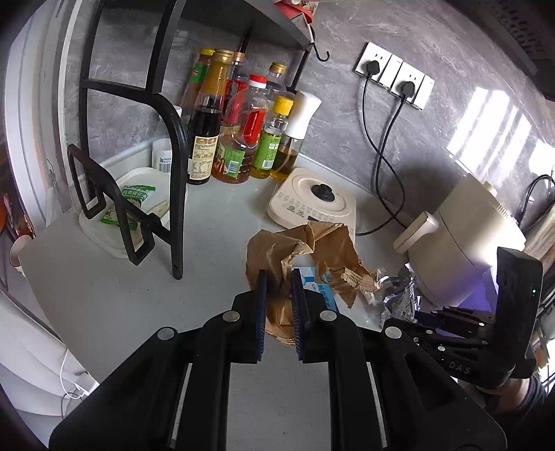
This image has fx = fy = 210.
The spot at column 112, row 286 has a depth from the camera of 0.19 meters.
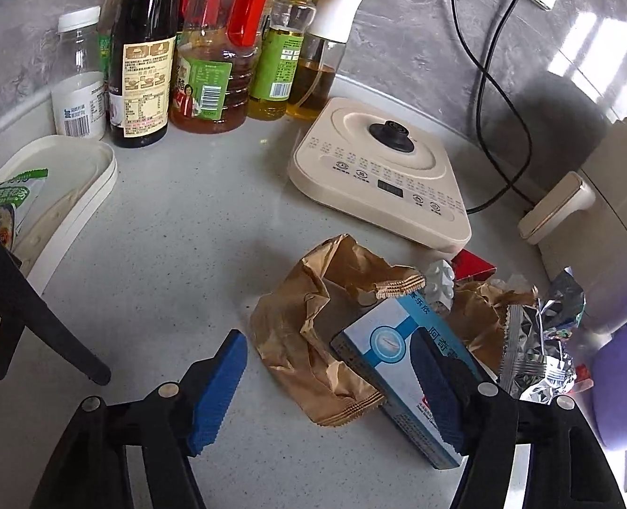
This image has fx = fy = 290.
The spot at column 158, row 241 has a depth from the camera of 0.17 meters.
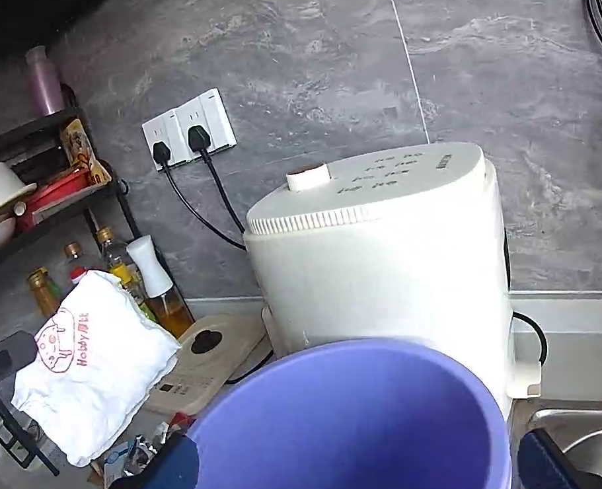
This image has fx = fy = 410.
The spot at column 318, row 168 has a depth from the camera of 0.35 meters.
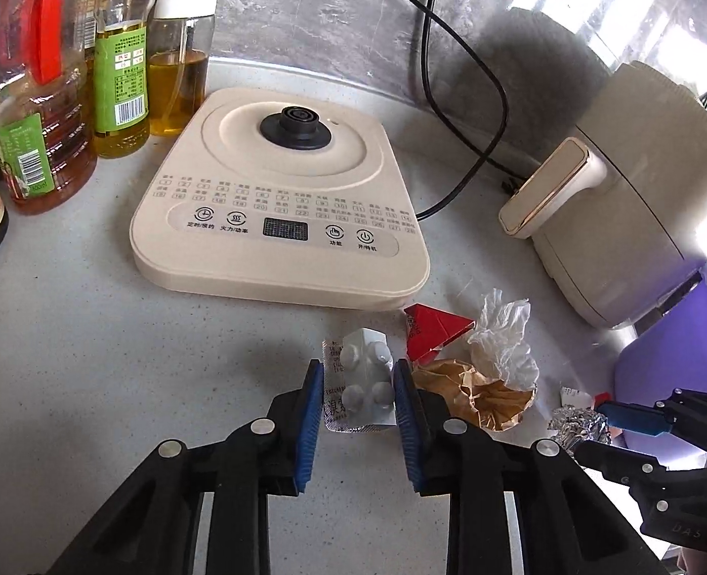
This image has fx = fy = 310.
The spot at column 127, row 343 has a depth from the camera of 0.12 meters.
